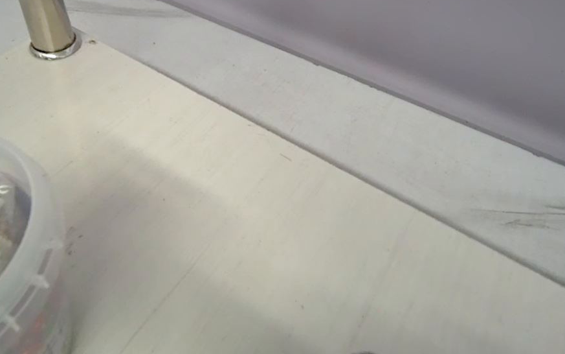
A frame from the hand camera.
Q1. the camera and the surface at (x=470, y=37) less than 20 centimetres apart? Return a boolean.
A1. False

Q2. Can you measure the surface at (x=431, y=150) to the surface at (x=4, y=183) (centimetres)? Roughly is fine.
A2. Roughly 28 centimetres in a straight line.

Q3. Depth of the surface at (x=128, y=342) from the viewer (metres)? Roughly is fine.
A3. 0.15 metres, roughly.

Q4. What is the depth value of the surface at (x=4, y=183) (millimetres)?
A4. The depth is 111 millimetres.

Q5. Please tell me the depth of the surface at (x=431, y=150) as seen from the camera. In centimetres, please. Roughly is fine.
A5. That's 33 centimetres.

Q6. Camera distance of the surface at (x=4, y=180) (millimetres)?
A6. 111 millimetres.

